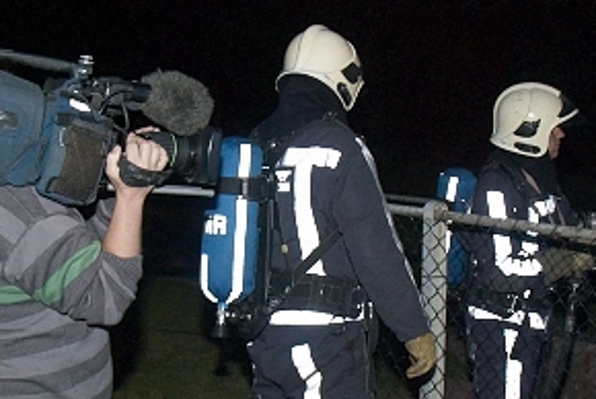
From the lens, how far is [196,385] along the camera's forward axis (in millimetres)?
7913

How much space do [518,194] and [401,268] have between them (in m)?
1.16

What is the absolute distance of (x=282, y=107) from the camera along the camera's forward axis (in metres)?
4.49

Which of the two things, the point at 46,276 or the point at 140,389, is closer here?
the point at 46,276

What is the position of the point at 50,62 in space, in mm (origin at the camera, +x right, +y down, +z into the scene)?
(-713, -394, 3200)

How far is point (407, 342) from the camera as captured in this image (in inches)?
163

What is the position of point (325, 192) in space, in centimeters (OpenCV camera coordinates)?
(11, -3, 416)

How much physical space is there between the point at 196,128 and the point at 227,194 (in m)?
1.09

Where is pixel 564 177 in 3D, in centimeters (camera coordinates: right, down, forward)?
(572, -46, 2324)

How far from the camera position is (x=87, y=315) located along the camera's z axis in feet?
9.44

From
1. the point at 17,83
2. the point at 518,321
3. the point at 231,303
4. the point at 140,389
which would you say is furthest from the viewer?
the point at 140,389

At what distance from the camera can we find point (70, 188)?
2.86 metres

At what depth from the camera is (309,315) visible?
165 inches

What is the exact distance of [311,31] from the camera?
179 inches

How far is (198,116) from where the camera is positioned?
300 cm

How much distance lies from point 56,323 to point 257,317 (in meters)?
1.33

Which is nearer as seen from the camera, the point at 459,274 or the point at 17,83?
the point at 17,83

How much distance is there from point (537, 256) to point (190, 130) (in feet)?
8.14

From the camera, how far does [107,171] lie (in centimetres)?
290

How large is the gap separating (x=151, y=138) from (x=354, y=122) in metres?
22.3

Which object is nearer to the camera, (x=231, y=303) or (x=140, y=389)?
(x=231, y=303)

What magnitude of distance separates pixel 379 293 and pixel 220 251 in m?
0.61

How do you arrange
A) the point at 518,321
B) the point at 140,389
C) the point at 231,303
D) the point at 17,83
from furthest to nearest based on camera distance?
the point at 140,389
the point at 518,321
the point at 231,303
the point at 17,83
